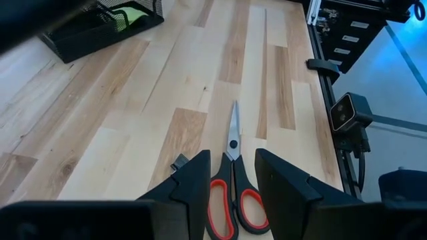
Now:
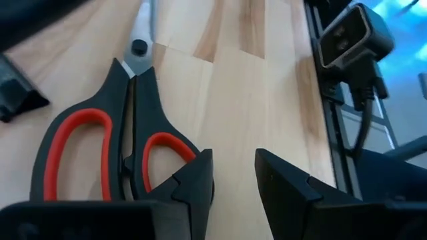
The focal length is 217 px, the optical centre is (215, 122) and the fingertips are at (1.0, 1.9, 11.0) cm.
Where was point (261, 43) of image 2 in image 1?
[290, 121]
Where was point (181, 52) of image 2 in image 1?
[249, 136]
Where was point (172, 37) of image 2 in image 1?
[243, 128]
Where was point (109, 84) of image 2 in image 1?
[222, 167]
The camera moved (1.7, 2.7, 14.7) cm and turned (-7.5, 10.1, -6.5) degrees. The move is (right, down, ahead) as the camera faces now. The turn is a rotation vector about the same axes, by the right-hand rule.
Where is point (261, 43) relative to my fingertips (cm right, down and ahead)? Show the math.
Same point in image 1: (290, 121)
Lens distortion: small
Without the rotation = (290, 121) rotated by (7.5, -10.1, 6.5) degrees = (251, 99)
Shift in y = 99 - 43 = 56 px
Pixels from centre = 99 - 122 = -23 px
Depth = (focal length * move down - pixels from centre * move ahead) / shift = (217 * 2.7 - (-23) * 14.7) / 56 = (585.9 - (-338.1)) / 56 = 924 / 56 = 16.5 cm
Right of the camera = (x - centre x) * depth / focal length = (261 - 215) * 16.5 / 217 = 3.5 cm
Down from the camera = (y - centre y) * depth / focal length = (43 - 122) * 16.5 / 217 = -6.0 cm
From the fingertips = (right, down, depth) - fingertips = (3.5, -6.0, 16.5) - (1.0, 1.9, 11.0) = (2.5, -7.9, 5.5) cm
Between the fingers? no
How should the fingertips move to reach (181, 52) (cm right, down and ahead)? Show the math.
Same point in image 1: (249, 136)
Lens distortion: small
Without the rotation = (249, 136) rotated by (7.5, -10.1, 6.5) degrees = (210, 109)
Shift in y = 109 - 52 = 57 px
Pixels from centre = 109 - 122 = -13 px
Depth = (focal length * move down - pixels from centre * move ahead) / shift = (217 * 2.7 - (-13) * 14.7) / 57 = (585.9 - (-191.1)) / 57 = 777 / 57 = 13.6 cm
Right of the camera = (x - centre x) * depth / focal length = (181 - 215) * 13.6 / 217 = -2.1 cm
Down from the camera = (y - centre y) * depth / focal length = (52 - 122) * 13.6 / 217 = -4.4 cm
From the fingertips = (right, down, depth) - fingertips = (-2.1, -4.4, 13.6) - (1.0, 1.9, 11.0) = (-3.1, -6.3, 2.6) cm
Between the fingers? no
